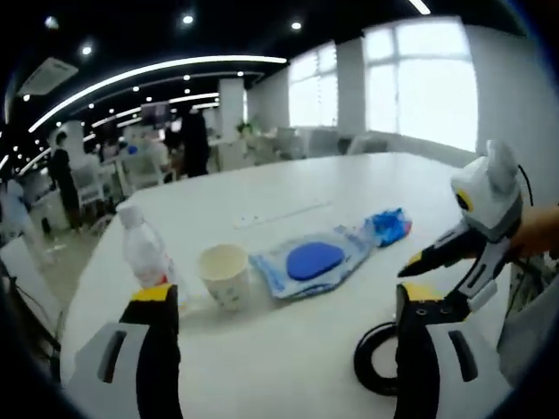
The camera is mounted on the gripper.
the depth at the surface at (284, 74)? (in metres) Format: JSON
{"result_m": 3.98}
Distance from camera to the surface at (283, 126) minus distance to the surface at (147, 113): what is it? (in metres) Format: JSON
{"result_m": 2.45}
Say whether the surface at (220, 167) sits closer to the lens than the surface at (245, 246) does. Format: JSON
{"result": false}
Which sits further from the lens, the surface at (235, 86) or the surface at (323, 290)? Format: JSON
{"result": "surface at (235, 86)"}
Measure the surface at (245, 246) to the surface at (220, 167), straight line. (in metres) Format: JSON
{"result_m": 2.80}
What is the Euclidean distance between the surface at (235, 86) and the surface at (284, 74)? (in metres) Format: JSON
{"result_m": 1.68}
